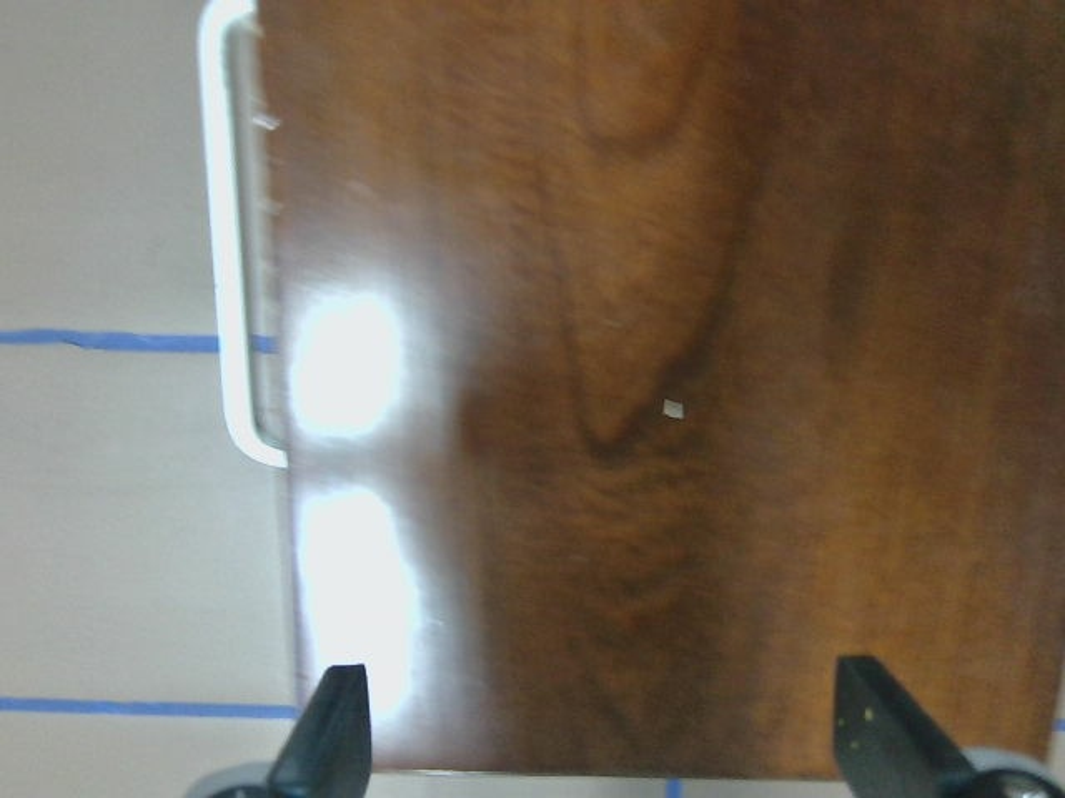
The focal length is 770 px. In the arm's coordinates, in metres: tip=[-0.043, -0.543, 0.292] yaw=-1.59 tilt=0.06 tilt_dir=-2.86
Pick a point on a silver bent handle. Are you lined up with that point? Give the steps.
Silver bent handle: pixel (217, 115)
Going straight down, the gripper lands at: (573, 536)
Offset right in the image ≈ -0.135 m
Offset up in the image ≈ 0.145 m
Image right, in the arm's axes = (cos(yaw), sin(yaw)) = (cos(-1.59), sin(-1.59)) = (-0.019, -1.000)
Image up, in the arm's axes = (-sin(yaw), cos(yaw)) = (1.000, -0.019)
Move = offset right * image right + offset up * image up = -0.135 * (-0.019, -1.000) + 0.145 * (1.000, -0.019) = (0.148, 0.132) m
New position = tip + move = (-0.043, -0.543) + (0.148, 0.132) = (0.105, -0.411) m
Distance to move = sqrt(0.148^2 + 0.132^2) = 0.198 m
Lined up (within 0.02 m)? 0.198 >= 0.02, so no
